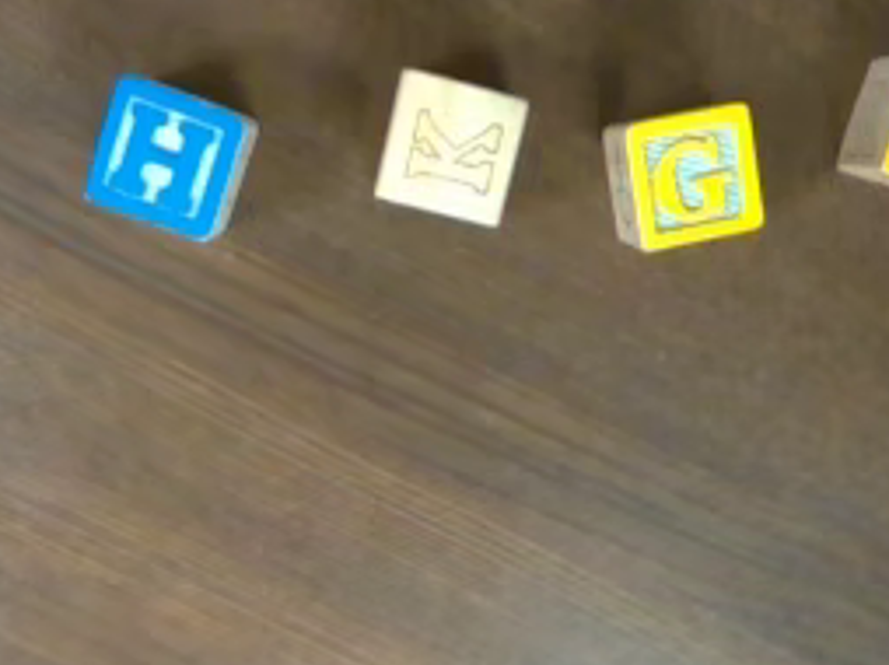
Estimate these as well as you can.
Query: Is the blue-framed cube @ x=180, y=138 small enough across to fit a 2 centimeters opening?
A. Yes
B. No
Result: B. No
